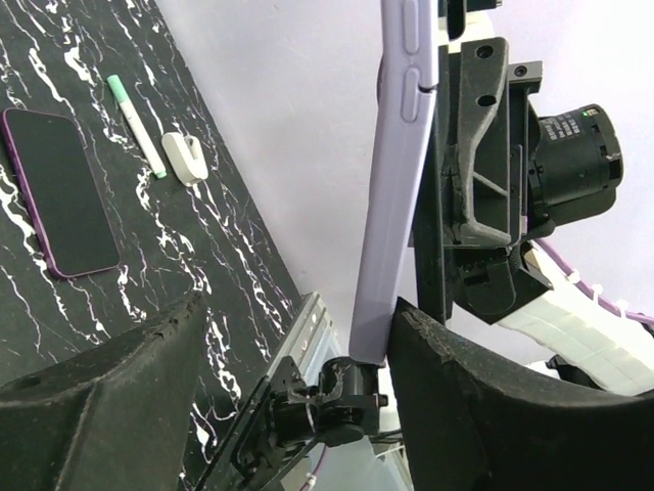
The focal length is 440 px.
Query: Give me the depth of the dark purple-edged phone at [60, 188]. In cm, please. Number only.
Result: 37.5
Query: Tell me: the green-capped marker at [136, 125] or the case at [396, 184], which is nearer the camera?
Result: case
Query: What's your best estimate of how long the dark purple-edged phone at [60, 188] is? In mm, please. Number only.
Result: 146
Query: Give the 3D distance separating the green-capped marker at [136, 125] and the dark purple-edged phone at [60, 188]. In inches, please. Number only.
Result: 6.0
